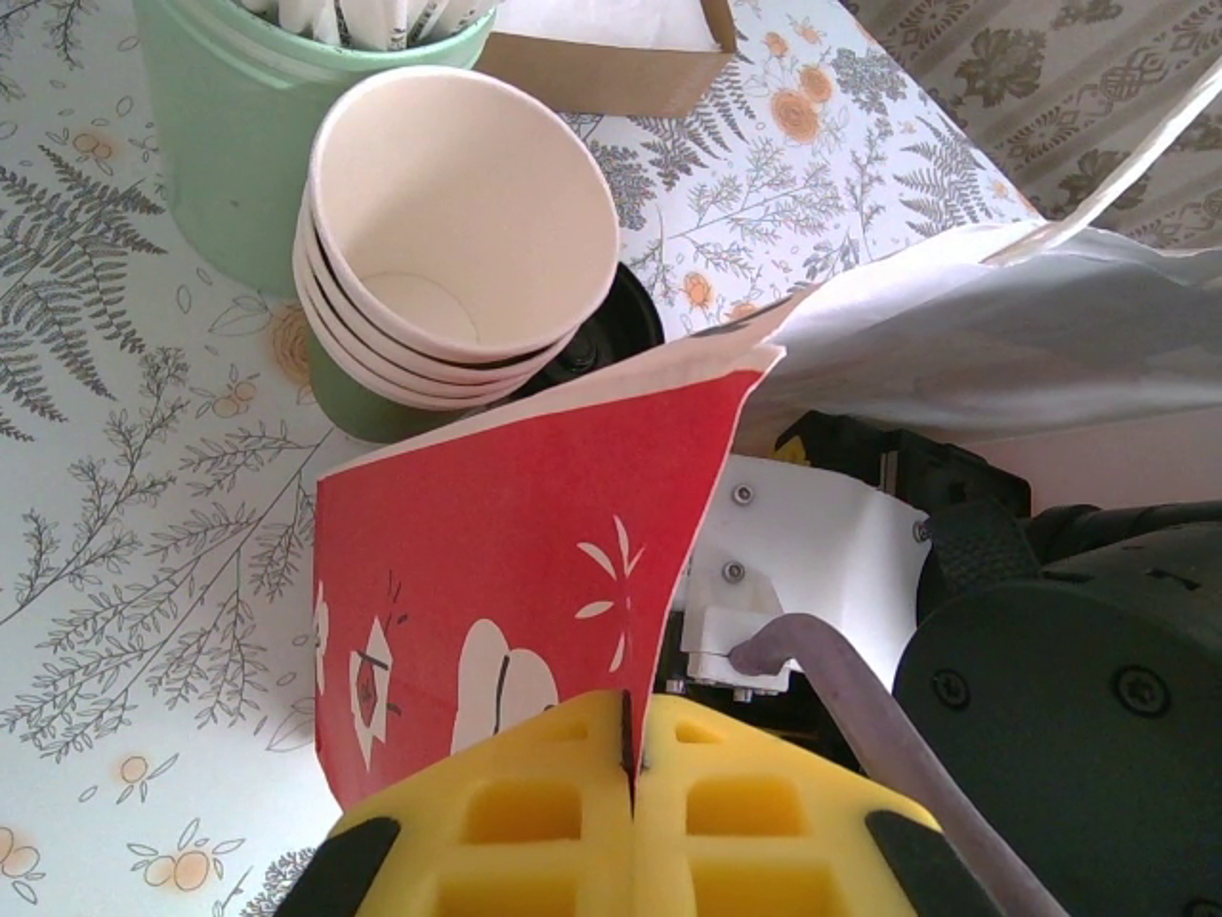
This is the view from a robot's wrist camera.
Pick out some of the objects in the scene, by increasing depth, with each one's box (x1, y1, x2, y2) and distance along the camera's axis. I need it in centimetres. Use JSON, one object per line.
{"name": "green bucket", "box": [136, 0, 493, 296], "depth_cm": 22.0}
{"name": "white paper cup", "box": [294, 250, 529, 409], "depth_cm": 22.1}
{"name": "white paper cup", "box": [307, 67, 619, 365], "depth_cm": 26.6}
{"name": "black plastic lid", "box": [512, 264, 664, 399], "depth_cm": 38.5}
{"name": "cardboard box", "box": [475, 0, 737, 118], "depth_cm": 39.4}

